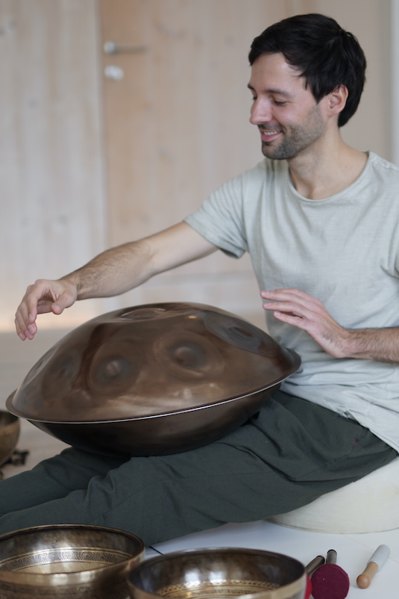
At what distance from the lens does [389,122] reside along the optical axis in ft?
12.8

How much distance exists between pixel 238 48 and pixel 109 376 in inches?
138

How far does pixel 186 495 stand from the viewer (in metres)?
1.46

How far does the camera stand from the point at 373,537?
1.58 metres

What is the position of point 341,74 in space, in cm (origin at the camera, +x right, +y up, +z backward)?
(29, 46, -171)

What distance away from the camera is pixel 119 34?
174 inches

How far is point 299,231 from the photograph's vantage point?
5.64ft

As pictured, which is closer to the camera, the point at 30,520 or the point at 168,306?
the point at 30,520

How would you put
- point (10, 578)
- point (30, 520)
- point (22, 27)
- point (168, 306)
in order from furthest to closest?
point (22, 27) → point (168, 306) → point (30, 520) → point (10, 578)

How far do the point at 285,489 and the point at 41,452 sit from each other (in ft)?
3.20

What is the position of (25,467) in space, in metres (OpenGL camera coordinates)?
(-0.44, -0.43, -2.13)

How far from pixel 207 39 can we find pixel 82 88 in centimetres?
75

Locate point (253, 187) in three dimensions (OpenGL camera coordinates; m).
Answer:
(0.12, 0.25, -1.85)

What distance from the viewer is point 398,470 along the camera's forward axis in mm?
1607

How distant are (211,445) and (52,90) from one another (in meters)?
3.24

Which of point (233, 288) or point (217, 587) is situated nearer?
point (217, 587)

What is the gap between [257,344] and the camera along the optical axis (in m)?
1.59

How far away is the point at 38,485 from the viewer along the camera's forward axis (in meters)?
1.60

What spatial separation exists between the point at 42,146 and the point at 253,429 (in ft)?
10.3

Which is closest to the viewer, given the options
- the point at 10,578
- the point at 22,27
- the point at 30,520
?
the point at 10,578

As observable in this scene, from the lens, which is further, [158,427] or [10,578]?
[158,427]

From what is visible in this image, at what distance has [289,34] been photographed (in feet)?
5.49

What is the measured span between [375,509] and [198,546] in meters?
0.35
